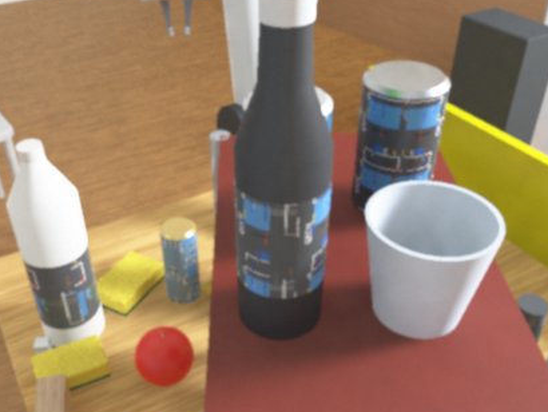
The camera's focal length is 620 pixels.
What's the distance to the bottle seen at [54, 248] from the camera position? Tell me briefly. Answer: Around 77.0 cm.
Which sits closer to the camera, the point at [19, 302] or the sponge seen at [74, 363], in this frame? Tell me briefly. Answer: The sponge seen at [74, 363] sits closer.
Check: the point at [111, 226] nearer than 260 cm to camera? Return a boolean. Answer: True
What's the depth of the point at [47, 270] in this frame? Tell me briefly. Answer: That's 78.7 cm.
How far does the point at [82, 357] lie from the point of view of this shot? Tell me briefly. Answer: Roughly 82.4 cm.
